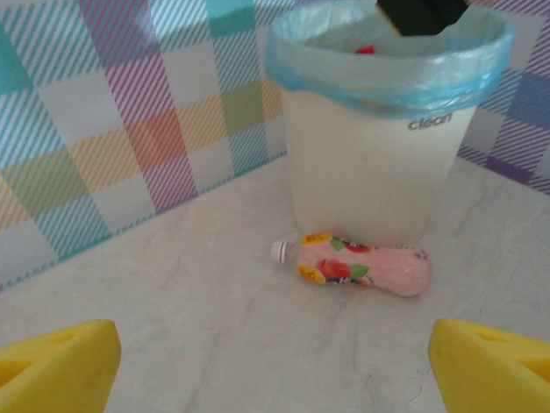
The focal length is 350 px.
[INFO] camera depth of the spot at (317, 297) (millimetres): 469
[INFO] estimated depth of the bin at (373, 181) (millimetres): 428
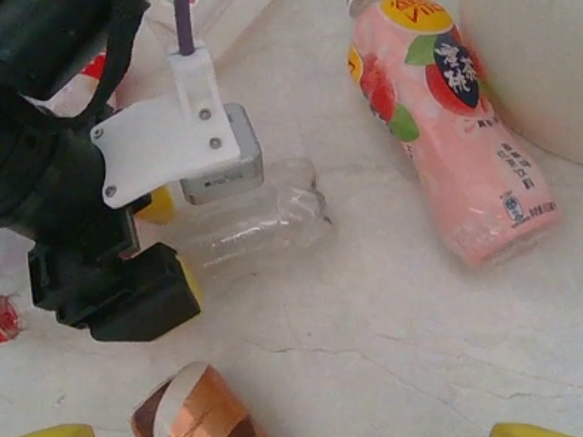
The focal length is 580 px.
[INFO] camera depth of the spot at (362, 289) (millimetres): 364
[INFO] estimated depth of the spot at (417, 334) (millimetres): 347
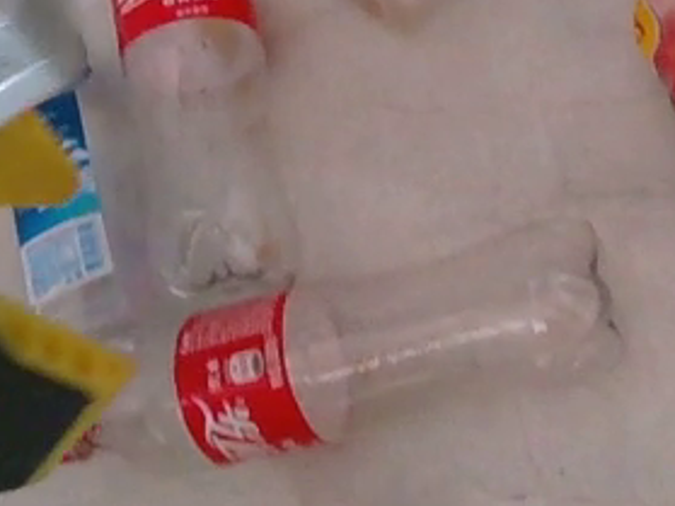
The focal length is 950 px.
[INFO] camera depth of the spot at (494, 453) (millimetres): 370
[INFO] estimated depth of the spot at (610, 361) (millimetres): 347
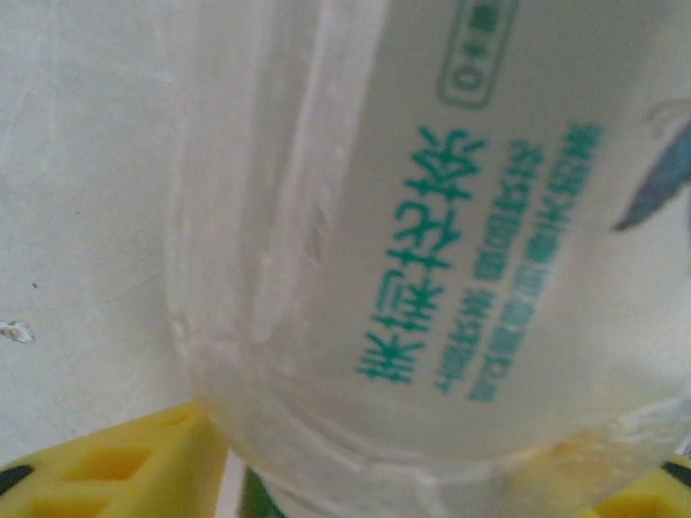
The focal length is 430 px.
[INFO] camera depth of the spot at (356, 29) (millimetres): 65
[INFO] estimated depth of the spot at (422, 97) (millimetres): 66
